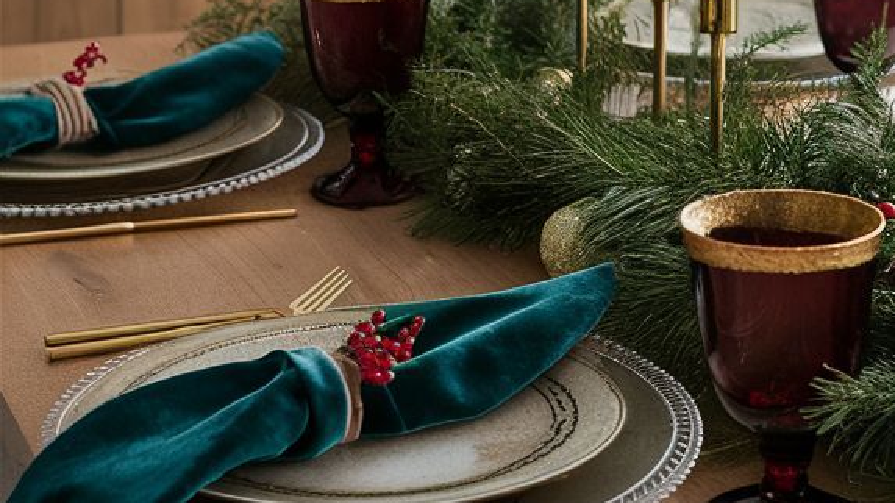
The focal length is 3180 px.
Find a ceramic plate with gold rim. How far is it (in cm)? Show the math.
Pixel: (408, 458)
Edge pixels: (77, 402), (600, 450)
Span in the image = sqrt((600 - 77)^2 + (450 - 402)^2) = 525 px
True span ≈ 28.1 cm
Depth = focal length * true span / span in the image = 3180 * 28.1 / 525 = 170.2 cm
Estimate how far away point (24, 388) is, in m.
1.845
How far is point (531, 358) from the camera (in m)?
1.761
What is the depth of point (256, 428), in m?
1.649
